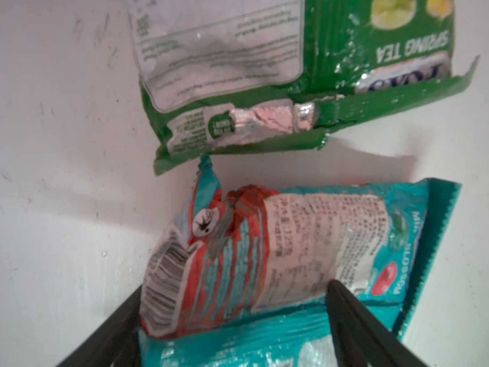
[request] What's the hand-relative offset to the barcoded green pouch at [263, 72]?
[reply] It needs 0.010 m to the right, 0.086 m up and 0.020 m forward.
